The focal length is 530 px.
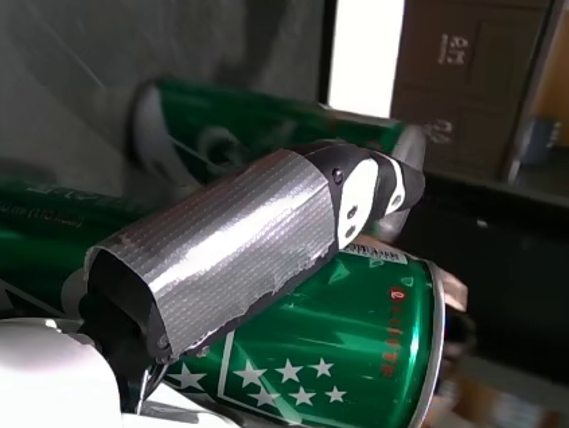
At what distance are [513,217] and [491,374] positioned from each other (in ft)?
9.75

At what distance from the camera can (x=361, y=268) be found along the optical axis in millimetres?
142

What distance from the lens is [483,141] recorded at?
98.27 inches

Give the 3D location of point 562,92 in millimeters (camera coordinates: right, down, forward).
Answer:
(1390, -604, 2840)

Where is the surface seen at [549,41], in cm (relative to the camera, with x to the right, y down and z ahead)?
(101.9, -66.4, 220.0)

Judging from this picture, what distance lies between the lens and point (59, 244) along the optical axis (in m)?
0.14

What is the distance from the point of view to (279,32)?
14.74 inches

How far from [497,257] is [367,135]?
3.09m

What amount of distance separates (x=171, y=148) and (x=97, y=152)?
0.116 ft

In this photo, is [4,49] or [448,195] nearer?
[4,49]

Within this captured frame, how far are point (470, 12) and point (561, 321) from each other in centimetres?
183.1

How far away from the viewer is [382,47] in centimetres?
61.5

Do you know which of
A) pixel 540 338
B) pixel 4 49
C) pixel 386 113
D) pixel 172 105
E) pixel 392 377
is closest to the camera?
pixel 392 377

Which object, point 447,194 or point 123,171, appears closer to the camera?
point 123,171

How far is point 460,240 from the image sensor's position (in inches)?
123.46

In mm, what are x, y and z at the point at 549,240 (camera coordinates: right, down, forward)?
(330, 34, 692)

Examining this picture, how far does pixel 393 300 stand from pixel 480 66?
2.43 meters

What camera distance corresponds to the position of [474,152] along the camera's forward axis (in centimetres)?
253.7

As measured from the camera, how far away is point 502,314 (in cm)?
323.7

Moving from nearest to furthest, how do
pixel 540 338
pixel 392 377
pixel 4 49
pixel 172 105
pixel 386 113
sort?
pixel 392 377
pixel 4 49
pixel 172 105
pixel 386 113
pixel 540 338

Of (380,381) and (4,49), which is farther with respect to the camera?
(4,49)

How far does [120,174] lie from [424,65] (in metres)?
2.37

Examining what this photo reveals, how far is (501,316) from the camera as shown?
3252mm
